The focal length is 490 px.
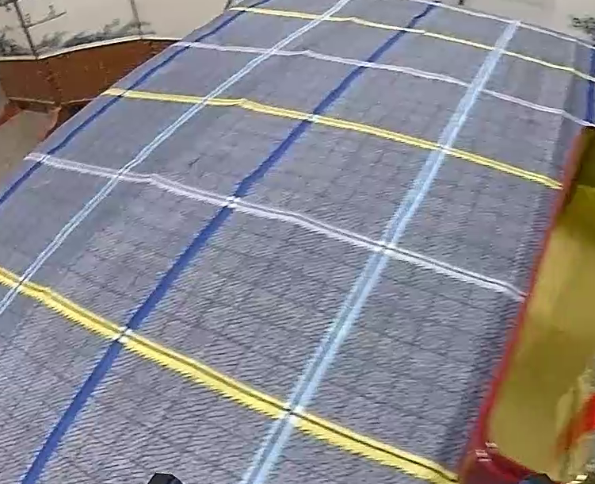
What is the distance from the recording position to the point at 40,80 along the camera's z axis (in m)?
1.705

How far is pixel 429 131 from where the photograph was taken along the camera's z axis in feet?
1.145

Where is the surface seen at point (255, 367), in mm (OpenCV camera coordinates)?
(-20, 59, 225)

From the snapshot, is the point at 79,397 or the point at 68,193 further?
the point at 68,193

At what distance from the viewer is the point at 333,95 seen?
1.299 feet

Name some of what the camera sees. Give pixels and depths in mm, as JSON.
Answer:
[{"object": "blue checked cloth", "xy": [211, 286], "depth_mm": 263}]

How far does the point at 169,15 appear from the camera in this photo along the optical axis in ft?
4.350

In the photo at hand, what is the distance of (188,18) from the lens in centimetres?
130.1

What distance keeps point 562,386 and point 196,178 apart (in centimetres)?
26.0

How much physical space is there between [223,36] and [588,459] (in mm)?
529

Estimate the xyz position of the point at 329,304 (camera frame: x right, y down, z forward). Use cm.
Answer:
(1.6, 3.2, 24.6)

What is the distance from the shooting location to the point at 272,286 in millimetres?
258

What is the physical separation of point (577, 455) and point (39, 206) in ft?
1.250

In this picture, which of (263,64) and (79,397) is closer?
(79,397)

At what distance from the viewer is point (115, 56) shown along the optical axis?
1.513 m

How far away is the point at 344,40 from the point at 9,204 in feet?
1.150

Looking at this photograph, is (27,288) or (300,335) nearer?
(300,335)

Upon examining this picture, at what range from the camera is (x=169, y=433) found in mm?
205
